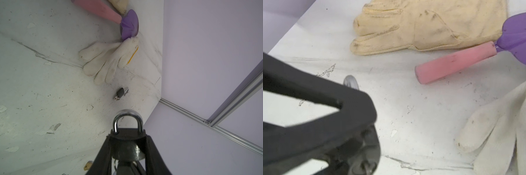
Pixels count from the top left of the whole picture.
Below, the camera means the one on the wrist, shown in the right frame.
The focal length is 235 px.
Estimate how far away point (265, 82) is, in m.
0.094
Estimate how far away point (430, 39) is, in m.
0.348
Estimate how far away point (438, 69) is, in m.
0.304
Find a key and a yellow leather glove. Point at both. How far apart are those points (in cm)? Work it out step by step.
Key: at (367, 171), depth ≈ 10.4 cm
Yellow leather glove: at (435, 16), depth ≈ 36.8 cm
Gap across the image ≈ 15.3 cm
Depth gap = 36.8 - 10.4 = 26.4 cm
Total distance = sqrt(gap across the image^2 + depth gap^2) = sqrt(15.3^2 + 26.4^2) = 30.5 cm
